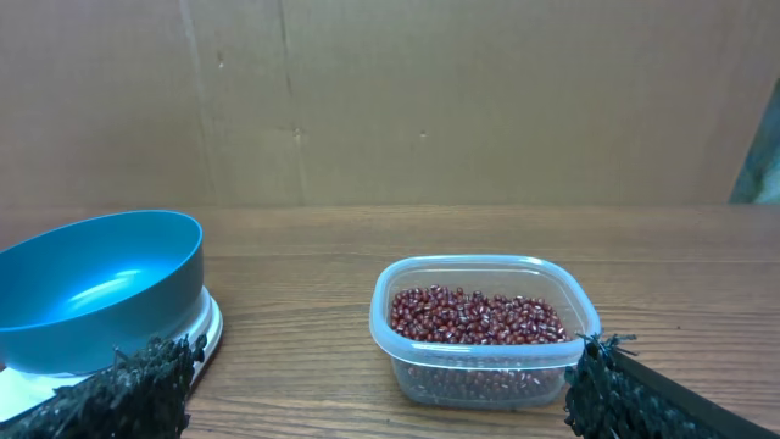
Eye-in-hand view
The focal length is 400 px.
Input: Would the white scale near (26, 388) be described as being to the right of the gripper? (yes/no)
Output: No.
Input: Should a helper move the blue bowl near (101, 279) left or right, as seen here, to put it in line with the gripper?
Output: right
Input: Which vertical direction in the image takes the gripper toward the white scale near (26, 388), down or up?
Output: down
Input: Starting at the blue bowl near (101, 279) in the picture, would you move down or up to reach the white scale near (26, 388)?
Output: down
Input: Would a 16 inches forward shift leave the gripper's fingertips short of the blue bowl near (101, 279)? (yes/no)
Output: No.
